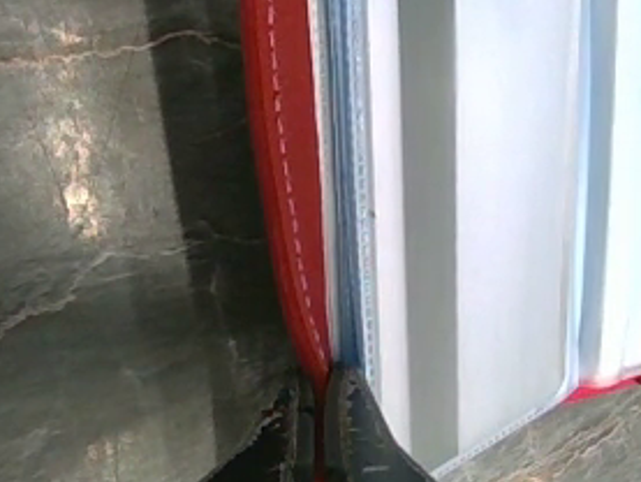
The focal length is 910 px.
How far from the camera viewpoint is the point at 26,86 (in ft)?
0.418

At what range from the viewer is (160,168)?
14.1 cm

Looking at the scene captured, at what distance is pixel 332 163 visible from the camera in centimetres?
13.7

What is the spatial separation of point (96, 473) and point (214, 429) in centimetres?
2.1

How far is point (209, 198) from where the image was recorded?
146 millimetres

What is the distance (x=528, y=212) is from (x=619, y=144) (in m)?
0.026

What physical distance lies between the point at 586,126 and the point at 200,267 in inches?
3.12

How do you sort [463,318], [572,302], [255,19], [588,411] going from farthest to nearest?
[588,411] → [572,302] → [463,318] → [255,19]

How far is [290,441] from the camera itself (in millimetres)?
111

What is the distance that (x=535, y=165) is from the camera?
0.540ft

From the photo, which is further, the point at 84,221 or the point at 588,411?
the point at 588,411

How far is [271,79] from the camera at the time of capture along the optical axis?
12.8cm

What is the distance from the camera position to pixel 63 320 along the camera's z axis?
0.138 m

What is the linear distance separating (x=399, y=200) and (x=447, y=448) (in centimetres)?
5.0

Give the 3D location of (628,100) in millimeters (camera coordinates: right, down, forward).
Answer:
(59, -27, 174)

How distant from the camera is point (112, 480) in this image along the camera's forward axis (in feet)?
0.487

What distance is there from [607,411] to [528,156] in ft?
0.275

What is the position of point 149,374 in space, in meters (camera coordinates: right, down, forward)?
(-0.028, 0.022, 0.148)

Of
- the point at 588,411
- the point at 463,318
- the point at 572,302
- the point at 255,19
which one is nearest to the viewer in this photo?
the point at 255,19

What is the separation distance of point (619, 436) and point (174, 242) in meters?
0.133

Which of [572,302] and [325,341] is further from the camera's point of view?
[572,302]

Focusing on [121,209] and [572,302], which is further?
[572,302]

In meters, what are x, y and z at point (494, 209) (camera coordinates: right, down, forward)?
(0.030, -0.005, 0.159)
